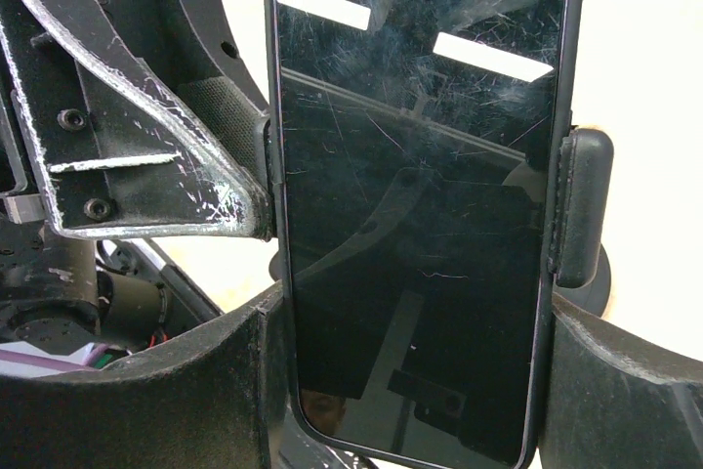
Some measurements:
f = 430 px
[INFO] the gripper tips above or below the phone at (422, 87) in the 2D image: Below.
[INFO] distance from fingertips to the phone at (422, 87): 8 cm.
